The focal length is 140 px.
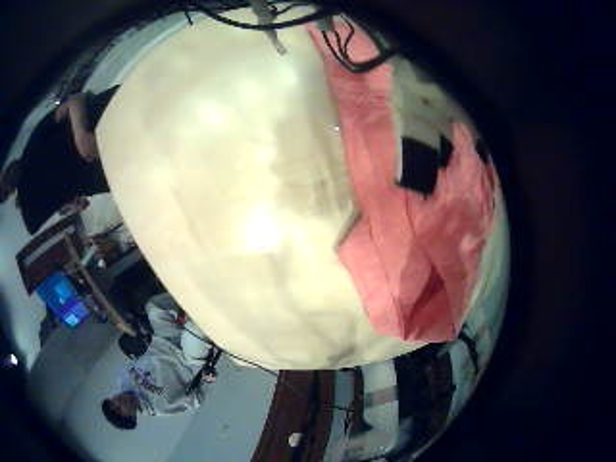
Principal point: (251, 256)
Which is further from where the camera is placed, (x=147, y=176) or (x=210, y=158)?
(x=147, y=176)

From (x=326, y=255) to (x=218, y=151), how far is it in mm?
157

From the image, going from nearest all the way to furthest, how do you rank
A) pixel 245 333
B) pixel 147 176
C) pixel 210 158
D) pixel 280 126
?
1. pixel 280 126
2. pixel 210 158
3. pixel 147 176
4. pixel 245 333

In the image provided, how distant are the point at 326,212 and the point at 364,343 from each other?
0.872 ft

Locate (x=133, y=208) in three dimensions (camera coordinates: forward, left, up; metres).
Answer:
(0.198, 0.204, 0.082)

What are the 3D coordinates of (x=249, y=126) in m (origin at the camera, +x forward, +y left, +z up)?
(0.104, 0.002, 0.120)

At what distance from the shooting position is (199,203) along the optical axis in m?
0.159

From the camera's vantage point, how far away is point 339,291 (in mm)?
164

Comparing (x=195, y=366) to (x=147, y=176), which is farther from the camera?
(x=195, y=366)

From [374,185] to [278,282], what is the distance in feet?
0.484

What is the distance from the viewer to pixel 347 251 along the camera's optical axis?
121 millimetres

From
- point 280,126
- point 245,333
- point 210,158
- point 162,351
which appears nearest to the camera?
point 280,126

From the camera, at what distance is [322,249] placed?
0.144 meters

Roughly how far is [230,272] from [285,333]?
0.156m

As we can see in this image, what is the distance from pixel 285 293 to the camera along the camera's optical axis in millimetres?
190

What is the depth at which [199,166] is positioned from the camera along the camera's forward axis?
13.6 cm

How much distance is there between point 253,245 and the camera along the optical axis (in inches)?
6.59

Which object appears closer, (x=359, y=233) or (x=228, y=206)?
(x=359, y=233)

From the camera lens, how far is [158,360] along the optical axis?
2.368 feet

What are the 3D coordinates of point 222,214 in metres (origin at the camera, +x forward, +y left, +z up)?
(0.158, 0.034, 0.048)

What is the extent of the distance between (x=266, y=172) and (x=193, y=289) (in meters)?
0.225

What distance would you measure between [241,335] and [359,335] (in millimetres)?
232

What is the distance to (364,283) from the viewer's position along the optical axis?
0.129 meters
